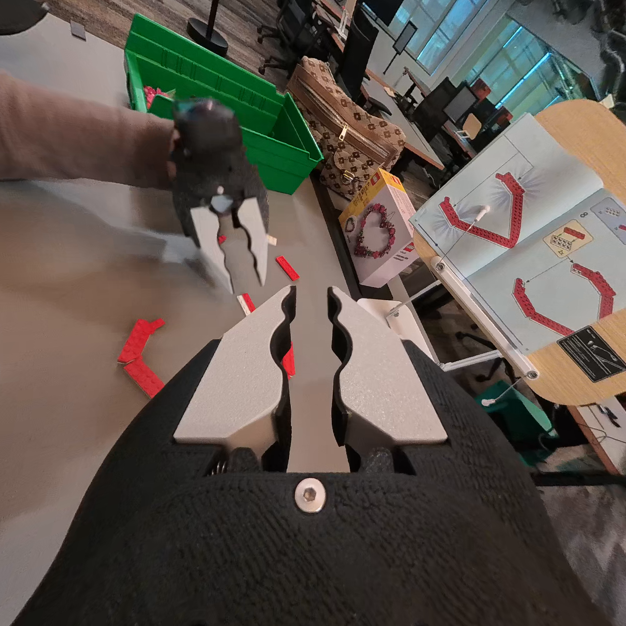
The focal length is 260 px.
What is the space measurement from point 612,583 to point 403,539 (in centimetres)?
323.5

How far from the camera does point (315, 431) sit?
33.4 cm

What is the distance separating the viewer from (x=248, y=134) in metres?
0.410

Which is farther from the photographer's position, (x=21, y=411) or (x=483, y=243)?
(x=483, y=243)

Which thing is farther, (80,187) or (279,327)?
(80,187)

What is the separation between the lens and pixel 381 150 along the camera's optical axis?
0.611 meters

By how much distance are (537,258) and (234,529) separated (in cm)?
42.5

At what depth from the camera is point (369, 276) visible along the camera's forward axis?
52.5 cm

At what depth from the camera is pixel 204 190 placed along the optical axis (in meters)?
0.269

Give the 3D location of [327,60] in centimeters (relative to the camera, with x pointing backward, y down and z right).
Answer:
(-279.6, -268.3, 16.2)

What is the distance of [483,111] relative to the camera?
477.3 centimetres

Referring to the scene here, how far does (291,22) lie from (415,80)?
7.436 ft

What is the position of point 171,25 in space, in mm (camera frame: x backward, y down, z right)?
(-2313, -2523, -1232)

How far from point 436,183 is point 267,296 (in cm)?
525.8

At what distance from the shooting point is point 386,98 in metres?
2.372

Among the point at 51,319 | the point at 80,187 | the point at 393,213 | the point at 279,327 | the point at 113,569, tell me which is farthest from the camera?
the point at 393,213

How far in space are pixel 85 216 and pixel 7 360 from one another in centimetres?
17.9

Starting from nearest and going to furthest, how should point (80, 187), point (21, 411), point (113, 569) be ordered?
point (113, 569)
point (21, 411)
point (80, 187)

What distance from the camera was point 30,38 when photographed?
0.398m

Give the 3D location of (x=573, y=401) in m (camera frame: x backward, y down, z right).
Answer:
(-0.360, 0.120, 0.356)

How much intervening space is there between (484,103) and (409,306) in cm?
655.8

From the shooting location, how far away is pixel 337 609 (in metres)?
0.038

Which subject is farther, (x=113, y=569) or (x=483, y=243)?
(x=483, y=243)
